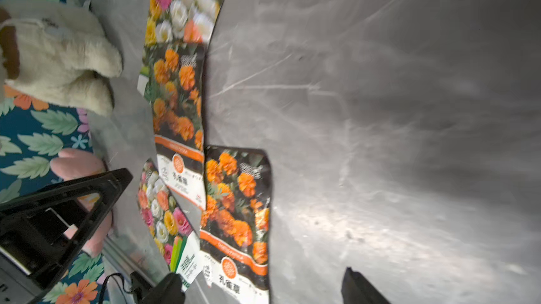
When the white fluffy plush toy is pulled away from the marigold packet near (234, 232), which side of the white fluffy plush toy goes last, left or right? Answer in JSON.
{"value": "right"}
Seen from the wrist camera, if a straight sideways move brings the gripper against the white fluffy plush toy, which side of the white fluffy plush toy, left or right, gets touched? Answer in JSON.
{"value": "right"}
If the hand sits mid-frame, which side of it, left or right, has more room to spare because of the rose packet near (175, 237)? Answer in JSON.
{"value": "right"}
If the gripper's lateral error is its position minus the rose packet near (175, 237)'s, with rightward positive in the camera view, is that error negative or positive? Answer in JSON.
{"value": "positive"}
